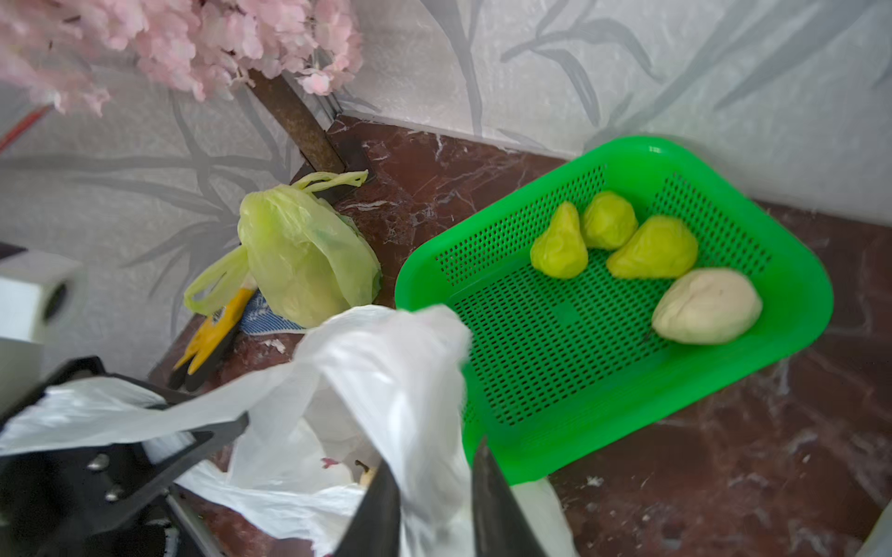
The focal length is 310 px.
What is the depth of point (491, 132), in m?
0.591
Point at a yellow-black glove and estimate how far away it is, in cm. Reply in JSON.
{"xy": [213, 337], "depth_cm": 52.2}
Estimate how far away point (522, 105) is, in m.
0.515
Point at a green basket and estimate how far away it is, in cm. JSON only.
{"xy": [555, 386], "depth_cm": 38.2}
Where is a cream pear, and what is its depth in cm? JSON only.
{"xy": [706, 307], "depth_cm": 31.5}
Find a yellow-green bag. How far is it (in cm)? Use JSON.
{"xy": [304, 260], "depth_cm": 41.7}
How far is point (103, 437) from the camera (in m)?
0.154
